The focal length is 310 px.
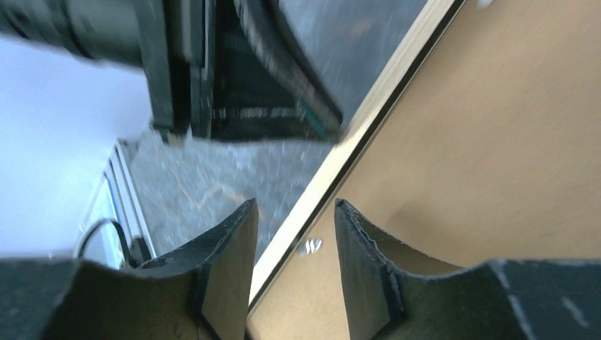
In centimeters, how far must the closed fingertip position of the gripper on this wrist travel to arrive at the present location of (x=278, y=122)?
5.4

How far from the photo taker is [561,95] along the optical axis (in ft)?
0.456

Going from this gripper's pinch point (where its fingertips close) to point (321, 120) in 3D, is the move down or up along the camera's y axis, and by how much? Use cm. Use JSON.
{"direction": "up", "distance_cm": 4.6}

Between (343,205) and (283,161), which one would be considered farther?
(283,161)

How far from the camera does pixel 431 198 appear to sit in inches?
6.50

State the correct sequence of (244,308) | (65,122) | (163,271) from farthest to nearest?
(65,122), (244,308), (163,271)

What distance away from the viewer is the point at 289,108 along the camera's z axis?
0.170 metres

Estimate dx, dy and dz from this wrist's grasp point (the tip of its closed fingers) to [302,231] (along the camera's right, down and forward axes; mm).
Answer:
(4, 26, 68)

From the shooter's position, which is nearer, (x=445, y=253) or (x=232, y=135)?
(x=445, y=253)

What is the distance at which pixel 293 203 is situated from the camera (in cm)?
24.4

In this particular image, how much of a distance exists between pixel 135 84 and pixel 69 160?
0.176 metres

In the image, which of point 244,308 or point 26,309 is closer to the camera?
point 26,309

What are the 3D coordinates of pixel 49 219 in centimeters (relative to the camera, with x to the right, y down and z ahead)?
(-46.5, 9.0, 56.5)

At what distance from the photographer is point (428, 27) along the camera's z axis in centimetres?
17.4

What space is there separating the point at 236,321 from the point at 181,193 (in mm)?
296

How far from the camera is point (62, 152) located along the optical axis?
0.510 meters

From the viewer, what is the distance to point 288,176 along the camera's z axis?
0.823 ft

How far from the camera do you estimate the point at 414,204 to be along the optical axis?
0.170 meters

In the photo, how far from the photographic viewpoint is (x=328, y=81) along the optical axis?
0.776 ft

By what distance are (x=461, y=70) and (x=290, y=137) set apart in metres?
0.102

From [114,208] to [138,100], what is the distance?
0.613 ft

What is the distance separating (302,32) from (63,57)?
38.2 cm

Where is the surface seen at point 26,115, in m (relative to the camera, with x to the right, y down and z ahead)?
(-0.405, -0.083, 0.451)

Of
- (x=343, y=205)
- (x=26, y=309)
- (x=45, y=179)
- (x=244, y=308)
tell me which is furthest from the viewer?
(x=45, y=179)

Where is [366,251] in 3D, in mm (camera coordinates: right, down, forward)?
(18, 22, 84)

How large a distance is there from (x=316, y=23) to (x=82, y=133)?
18.05 inches

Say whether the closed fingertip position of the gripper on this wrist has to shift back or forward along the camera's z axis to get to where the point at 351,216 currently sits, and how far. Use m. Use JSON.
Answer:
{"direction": "back", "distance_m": 0.033}
